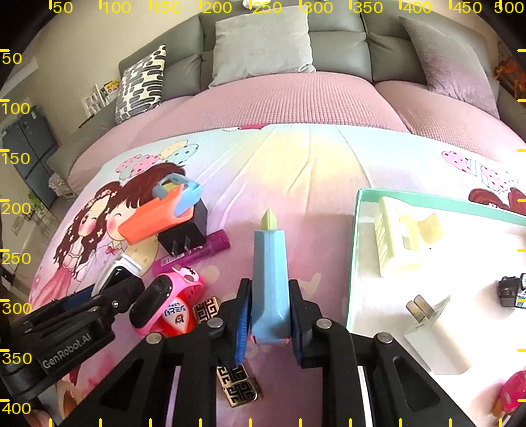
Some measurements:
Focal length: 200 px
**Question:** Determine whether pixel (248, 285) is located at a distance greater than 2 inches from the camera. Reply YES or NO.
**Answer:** YES.

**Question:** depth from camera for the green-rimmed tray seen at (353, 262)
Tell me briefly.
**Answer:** The depth is 4.5 inches.

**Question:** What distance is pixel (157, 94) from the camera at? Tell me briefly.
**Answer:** Close to 28.9 inches.

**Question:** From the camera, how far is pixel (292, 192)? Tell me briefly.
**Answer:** Around 7.6 inches.

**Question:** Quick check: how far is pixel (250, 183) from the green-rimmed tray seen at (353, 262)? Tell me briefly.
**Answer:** Roughly 5.5 inches.

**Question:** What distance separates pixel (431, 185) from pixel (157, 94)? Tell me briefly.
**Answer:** Around 44.3 inches, point to point.

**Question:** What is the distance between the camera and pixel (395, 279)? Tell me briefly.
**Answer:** It's roughly 4.8 inches from the lens.

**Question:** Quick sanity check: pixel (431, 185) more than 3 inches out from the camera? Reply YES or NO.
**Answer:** YES.

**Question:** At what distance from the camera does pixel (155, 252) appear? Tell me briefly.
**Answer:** It's roughly 7.4 inches from the lens.

